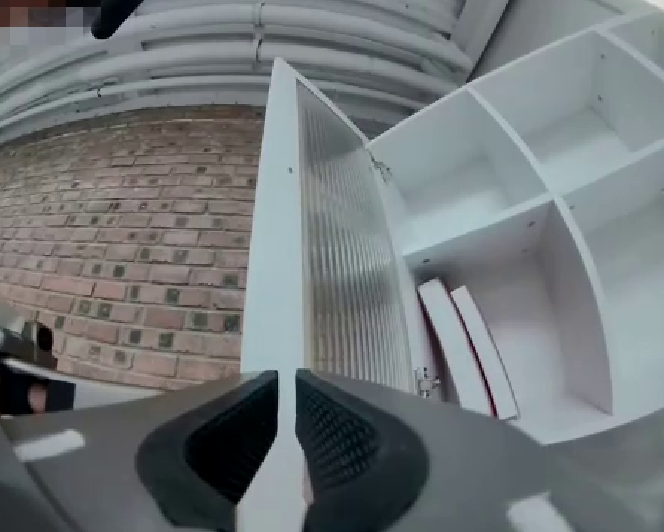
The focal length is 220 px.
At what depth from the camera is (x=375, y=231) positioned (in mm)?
357

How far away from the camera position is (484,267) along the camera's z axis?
1.574 feet

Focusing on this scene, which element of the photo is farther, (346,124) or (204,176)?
(204,176)

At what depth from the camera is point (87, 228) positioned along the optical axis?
0.47 m

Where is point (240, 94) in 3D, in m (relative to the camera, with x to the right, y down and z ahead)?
(-0.427, -0.873, 0.902)

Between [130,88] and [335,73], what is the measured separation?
3.276ft

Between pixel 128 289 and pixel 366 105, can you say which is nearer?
pixel 128 289

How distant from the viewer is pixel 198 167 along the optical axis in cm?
68.1

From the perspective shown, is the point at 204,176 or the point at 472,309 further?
the point at 204,176

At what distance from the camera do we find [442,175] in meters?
0.63

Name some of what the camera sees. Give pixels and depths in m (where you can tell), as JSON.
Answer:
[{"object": "white shelves", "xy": [556, 161]}, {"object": "ribbed inner panel", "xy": [347, 249], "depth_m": 0.267}, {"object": "cabinet door", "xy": [274, 221], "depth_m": 0.180}]

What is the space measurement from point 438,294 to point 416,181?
15.22 inches

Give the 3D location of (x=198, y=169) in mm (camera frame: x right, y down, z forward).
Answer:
(-470, -355, 680)

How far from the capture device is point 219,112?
0.85 m

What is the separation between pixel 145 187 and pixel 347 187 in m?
0.74

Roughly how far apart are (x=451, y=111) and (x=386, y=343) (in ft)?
1.74

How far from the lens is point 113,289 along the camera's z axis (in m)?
0.44

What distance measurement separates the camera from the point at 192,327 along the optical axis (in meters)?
0.48
